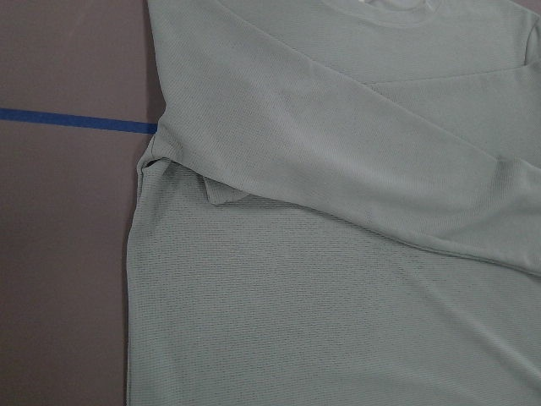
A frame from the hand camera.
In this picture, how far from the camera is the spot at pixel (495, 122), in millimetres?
463 millimetres.

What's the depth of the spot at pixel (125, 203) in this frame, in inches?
12.9 inches.

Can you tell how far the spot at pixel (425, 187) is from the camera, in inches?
16.2 inches.

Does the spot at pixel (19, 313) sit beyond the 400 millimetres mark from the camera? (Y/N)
N.

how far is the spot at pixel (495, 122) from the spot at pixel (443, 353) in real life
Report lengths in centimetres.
27.4 centimetres.

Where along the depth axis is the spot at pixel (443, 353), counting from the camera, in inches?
14.9 inches.

